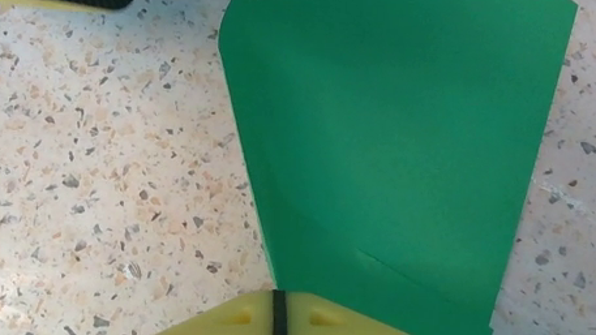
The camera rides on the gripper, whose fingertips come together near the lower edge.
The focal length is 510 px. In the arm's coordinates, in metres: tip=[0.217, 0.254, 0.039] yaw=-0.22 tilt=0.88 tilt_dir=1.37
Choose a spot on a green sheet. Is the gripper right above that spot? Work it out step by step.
Green sheet: at (393, 81)
Spot straight below the gripper: (284, 330)
Gap right in the picture: about 0.031 m
Gap up in the picture: about 0.065 m
Picture right, in the arm's axes = (cos(yaw), sin(yaw)) = (cos(-0.22), sin(-0.22)) = (0.976, -0.218)
Picture up, in the arm's axes = (-sin(yaw), cos(yaw)) = (0.218, 0.976)
Move = gap right * picture right + gap up * picture up = 0.031 * (0.976, -0.218) + 0.065 * (0.218, 0.976) = (0.044, 0.057) m
Target = tip + move = (0.217, 0.254) + (0.044, 0.057) = (0.261, 0.311) m
Length of the move = sqrt(0.044^2 + 0.057^2) = 0.072 m
Lined up (within 0.02 m)? 0.072 >= 0.02, so no
